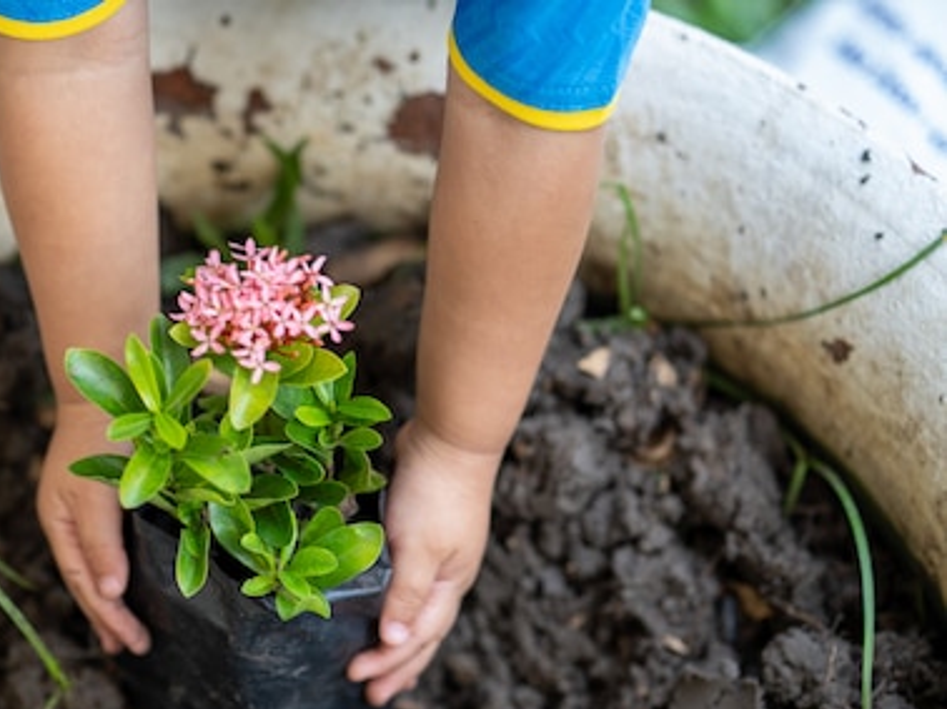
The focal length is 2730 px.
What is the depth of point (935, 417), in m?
1.107
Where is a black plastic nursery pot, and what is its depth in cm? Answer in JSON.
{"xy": [249, 675], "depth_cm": 108.5}
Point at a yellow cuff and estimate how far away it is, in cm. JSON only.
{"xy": [522, 108], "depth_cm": 99.9}
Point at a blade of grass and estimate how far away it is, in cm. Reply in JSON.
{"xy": [865, 625], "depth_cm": 113.0}
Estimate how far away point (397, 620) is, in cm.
110.1
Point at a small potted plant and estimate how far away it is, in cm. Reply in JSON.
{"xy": [246, 522], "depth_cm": 99.6}
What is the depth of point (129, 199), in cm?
108.6
